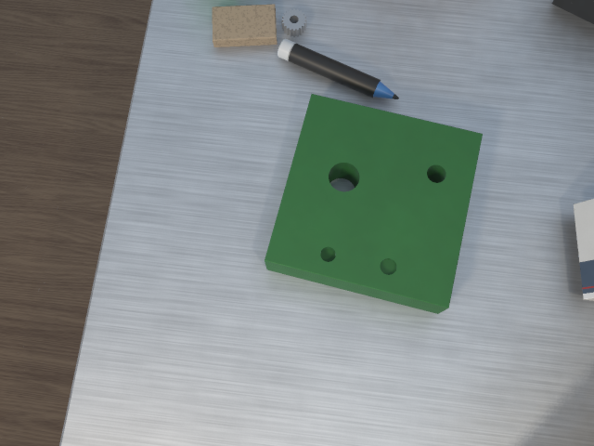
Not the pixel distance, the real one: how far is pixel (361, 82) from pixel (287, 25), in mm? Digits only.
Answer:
78
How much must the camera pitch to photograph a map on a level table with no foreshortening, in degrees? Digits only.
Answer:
15
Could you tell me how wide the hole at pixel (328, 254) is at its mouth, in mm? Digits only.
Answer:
10
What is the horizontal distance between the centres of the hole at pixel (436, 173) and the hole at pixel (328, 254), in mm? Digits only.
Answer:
96
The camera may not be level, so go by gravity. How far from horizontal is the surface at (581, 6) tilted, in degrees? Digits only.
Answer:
90
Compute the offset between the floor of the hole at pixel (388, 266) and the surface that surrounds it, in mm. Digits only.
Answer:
3
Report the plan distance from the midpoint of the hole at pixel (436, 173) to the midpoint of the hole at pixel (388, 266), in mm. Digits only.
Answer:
75
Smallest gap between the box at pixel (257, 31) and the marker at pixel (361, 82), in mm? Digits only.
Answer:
6
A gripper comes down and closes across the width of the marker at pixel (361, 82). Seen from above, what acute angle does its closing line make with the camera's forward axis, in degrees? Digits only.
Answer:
26
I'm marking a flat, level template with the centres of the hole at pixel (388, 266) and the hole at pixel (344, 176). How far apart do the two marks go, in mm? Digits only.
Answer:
70
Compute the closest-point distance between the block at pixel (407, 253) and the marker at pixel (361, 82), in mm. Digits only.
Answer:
22
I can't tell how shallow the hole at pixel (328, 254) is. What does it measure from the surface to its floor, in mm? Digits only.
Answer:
6
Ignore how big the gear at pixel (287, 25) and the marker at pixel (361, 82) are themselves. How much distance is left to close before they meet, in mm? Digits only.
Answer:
8
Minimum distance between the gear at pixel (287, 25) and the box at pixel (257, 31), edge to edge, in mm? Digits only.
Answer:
5
